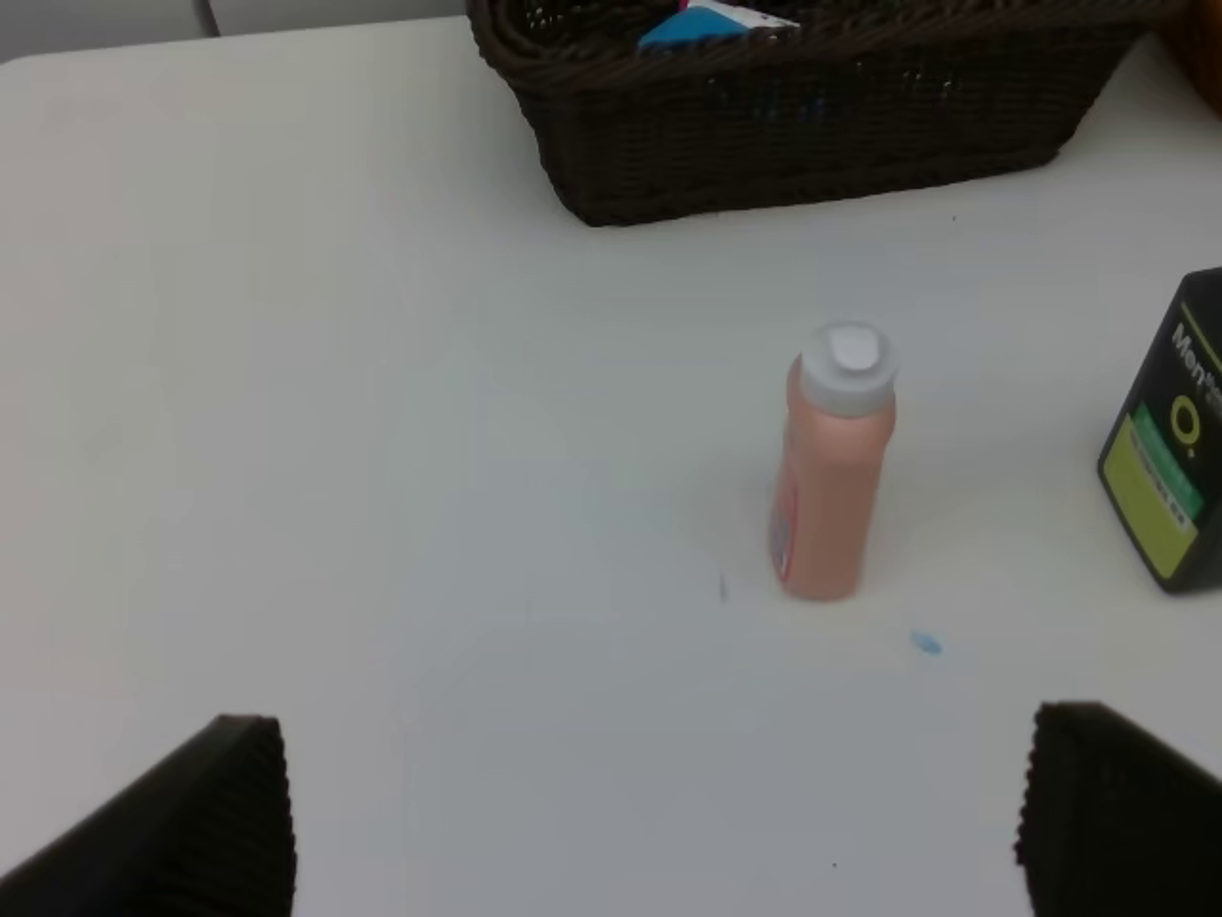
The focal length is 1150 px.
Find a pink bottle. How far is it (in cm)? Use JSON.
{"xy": [839, 465], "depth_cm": 35.7}
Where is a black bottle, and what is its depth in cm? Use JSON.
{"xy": [1175, 461], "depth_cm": 39.0}
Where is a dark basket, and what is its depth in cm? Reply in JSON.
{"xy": [802, 134], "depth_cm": 50.7}
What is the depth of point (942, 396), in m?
0.48
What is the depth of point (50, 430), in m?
0.48
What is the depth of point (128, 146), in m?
0.58
